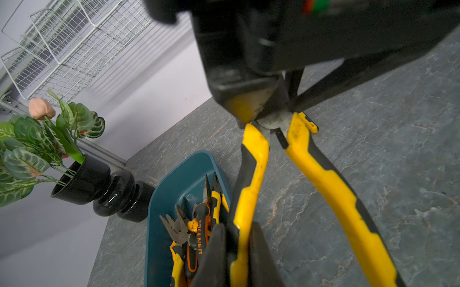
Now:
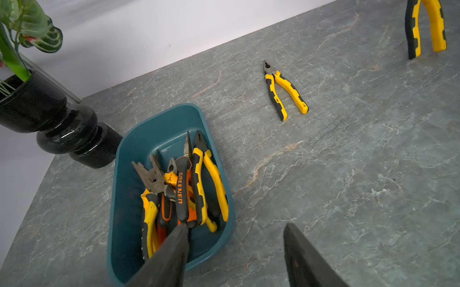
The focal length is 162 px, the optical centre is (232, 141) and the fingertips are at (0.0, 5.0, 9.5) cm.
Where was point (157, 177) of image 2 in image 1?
[181, 227]
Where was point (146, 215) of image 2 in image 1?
[173, 269]
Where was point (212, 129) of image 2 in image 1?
[228, 167]
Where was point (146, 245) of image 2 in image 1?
out of view
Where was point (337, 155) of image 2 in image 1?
[361, 173]
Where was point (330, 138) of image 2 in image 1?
[349, 155]
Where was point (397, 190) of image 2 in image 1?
[451, 206]
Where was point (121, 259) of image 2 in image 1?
out of view
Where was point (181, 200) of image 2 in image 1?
[201, 250]
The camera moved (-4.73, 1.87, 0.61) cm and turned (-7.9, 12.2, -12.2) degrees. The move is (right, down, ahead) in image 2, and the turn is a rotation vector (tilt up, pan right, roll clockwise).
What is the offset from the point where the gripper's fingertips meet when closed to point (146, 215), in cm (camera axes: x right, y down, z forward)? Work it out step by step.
In image 1: (173, 269)
Lens distortion: small
With the camera's turn undone = (173, 269) rotated by (7.9, -12.2, 12.2) degrees = (113, 230)
Parallax in x = 113 - 146 = -33 px
Pixels from centre = 113 - 232 = -119 px
Depth = (focal length · move right - pixels from centre · move ahead) / parallax = (162 · (-4.73) - (-119) · 0.61) / (-33) = (-766.26 - (-72.59)) / (-33) = -693.67 / (-33) = 21.0 cm
Right of the camera ≈ -11.1 cm
Down from the camera ≈ 9.1 cm
From the fingertips = (right, down, depth) - fingertips = (-11.1, 9.1, 21.0) - (0.0, 5.0, 9.5) = (-11.1, 4.1, 11.5) cm
Between the fingers? no
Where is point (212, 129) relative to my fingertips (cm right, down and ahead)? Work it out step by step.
In image 1: (228, 167)
Lens distortion: small
With the camera's turn undone = (228, 167) rotated by (7.9, -12.2, 12.2) degrees = (190, 140)
Parallax in x = 190 - 212 = -22 px
Pixels from centre = 190 - 232 = -42 px
Depth = (focal length · move right - pixels from centre · move ahead) / parallax = (162 · (-4.73) - (-42) · 0.61) / (-22) = (-766.26 - (-25.62)) / (-22) = -740.64 / (-22) = 33.7 cm
Right of the camera ≈ -4.0 cm
Down from the camera ≈ -2.3 cm
From the fingertips = (right, down, depth) - fingertips = (-4.0, -2.3, 33.7) - (0.0, 5.0, 9.5) = (-4.0, -7.3, 24.2) cm
Between the fingers? no
